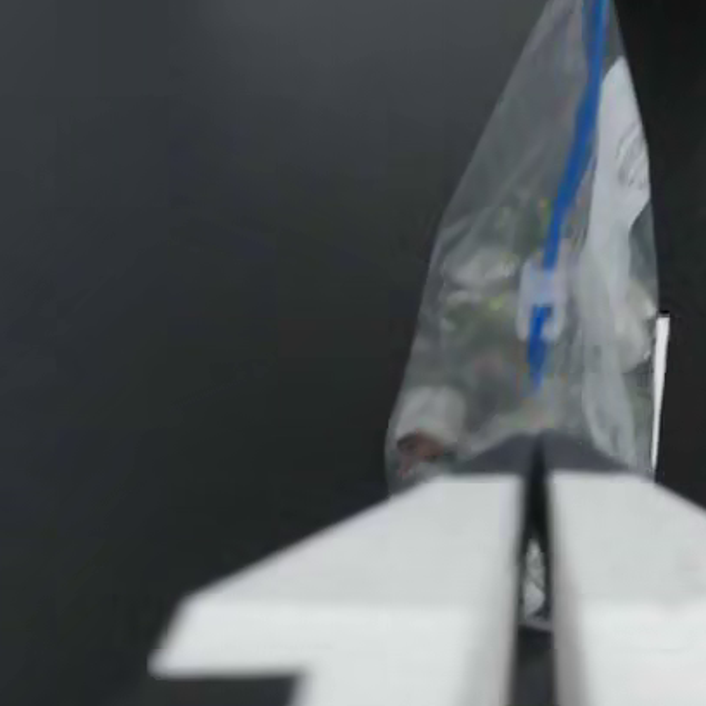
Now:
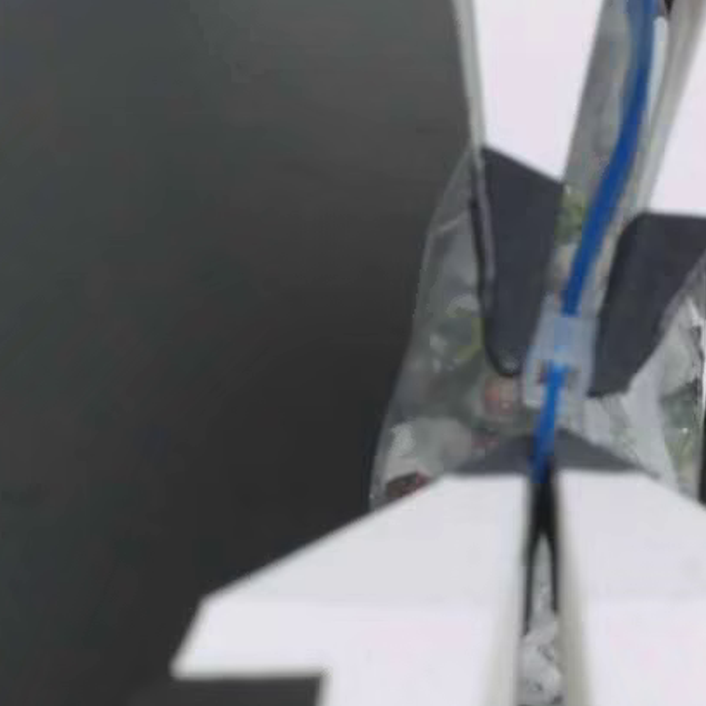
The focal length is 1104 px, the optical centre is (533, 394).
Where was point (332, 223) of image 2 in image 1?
[339, 239]
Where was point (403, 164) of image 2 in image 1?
[399, 188]
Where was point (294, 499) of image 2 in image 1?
[314, 468]
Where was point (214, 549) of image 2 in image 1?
[249, 509]
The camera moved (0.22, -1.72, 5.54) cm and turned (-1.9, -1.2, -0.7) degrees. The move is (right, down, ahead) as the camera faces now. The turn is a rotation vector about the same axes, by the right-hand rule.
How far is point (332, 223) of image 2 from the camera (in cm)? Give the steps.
Match in image 1: (339, 239)
Lens distortion: small
Corrected for the turn = (339, 239) rotated by (1.9, 1.2, 0.7) degrees = (364, 200)
Parallax in x = 364 - 332 = 32 px
Pixels from centre = 364 - 533 = -169 px
Depth = (focal length * move right - pixels from centre * move ahead) / parallax = (1104 * 0.22 - (-169) * 5.54) / 32 = (242.88 - (-936.26)) / 32 = 1179.14 / 32 = 36.8 cm
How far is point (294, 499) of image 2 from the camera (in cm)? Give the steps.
Match in image 1: (314, 468)
Lens distortion: small
Corrected for the turn = (314, 468) rotated by (1.9, 1.2, 0.7) degrees = (338, 429)
Parallax in y = 429 - 499 = -70 px
Pixels from centre = 429 - 394 = 35 px
Depth = (focal length * move down - pixels from centre * move ahead) / parallax = (1104 * (-1.72) - 35 * 5.54) / (-70) = (-1898.88 - 193.9) / (-70) = -2092.78 / (-70) = 29.9 cm
